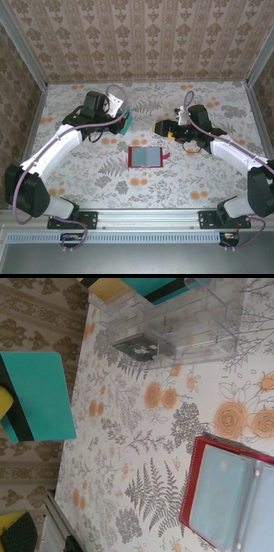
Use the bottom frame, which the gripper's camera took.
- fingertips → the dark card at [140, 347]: 300mm
